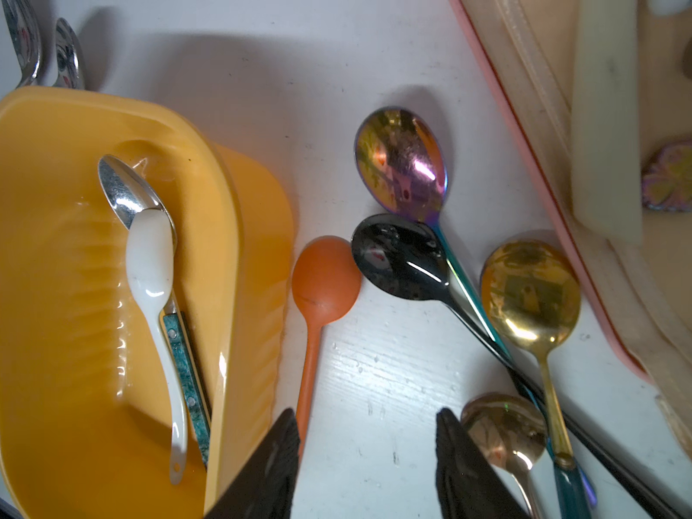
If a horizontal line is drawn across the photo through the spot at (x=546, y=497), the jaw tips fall above it.
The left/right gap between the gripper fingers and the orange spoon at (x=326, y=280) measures 0.8 inches left.
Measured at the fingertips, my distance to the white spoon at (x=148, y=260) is 6.5 inches.
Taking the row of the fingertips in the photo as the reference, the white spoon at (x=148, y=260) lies above it.
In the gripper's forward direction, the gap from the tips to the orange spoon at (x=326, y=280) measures 2.9 inches.
